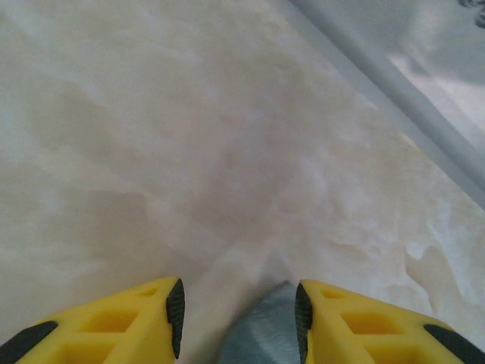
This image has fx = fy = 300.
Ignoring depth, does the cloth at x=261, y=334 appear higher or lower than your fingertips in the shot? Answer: Lower
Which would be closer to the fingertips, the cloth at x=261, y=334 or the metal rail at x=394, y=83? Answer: The cloth
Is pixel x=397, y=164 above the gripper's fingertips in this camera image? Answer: Yes
